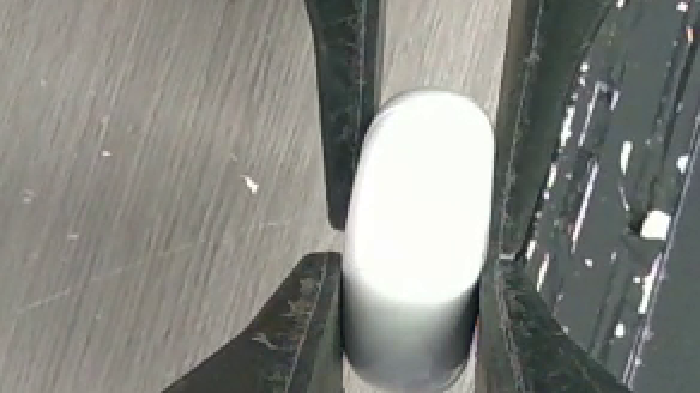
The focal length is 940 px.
Tip to tip, the white earbud measures about 4 centimetres.
In reality, the white earbud is 2 centimetres wide.
